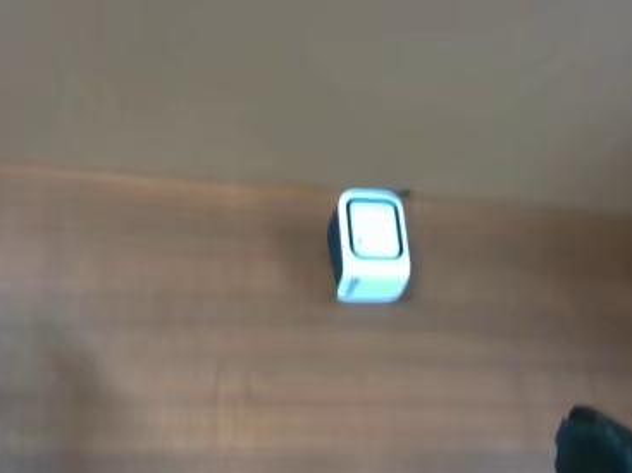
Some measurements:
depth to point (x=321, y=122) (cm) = 60.6
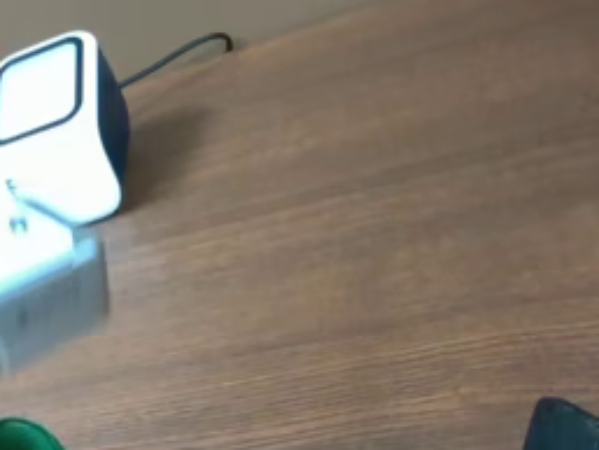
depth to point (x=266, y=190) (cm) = 44.0
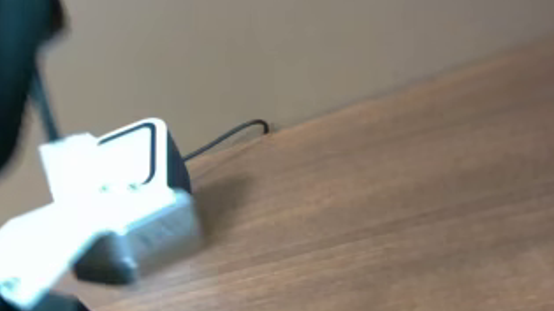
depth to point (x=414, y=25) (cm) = 58.0
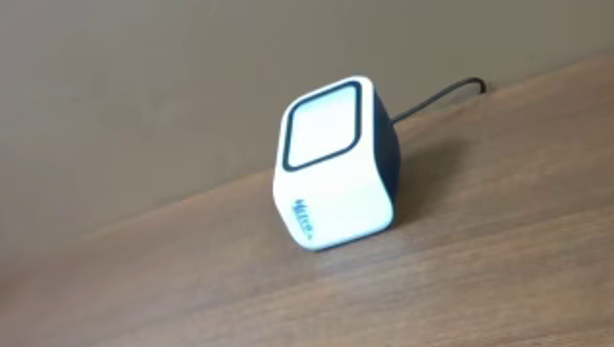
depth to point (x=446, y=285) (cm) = 38.9
